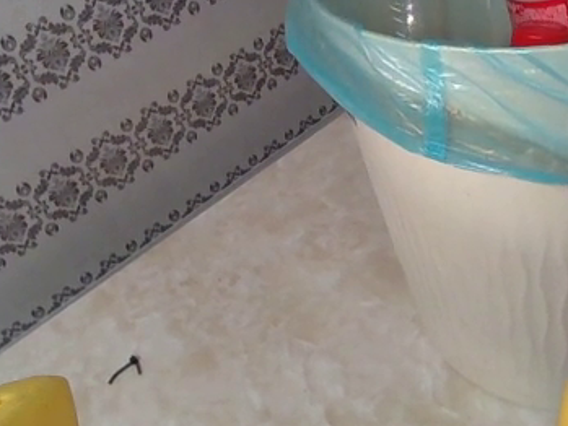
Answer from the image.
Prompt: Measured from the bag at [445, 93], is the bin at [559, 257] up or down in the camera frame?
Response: down

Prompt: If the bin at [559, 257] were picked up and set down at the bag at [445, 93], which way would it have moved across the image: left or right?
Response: left

